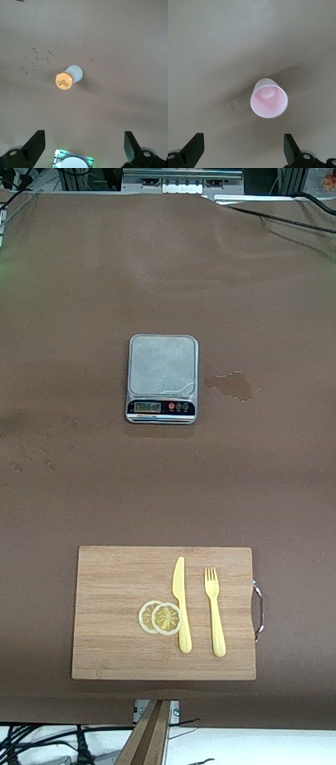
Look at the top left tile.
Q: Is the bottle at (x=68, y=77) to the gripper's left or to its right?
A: Left.
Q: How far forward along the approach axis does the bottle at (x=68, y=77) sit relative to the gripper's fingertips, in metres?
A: 0.25 metres.
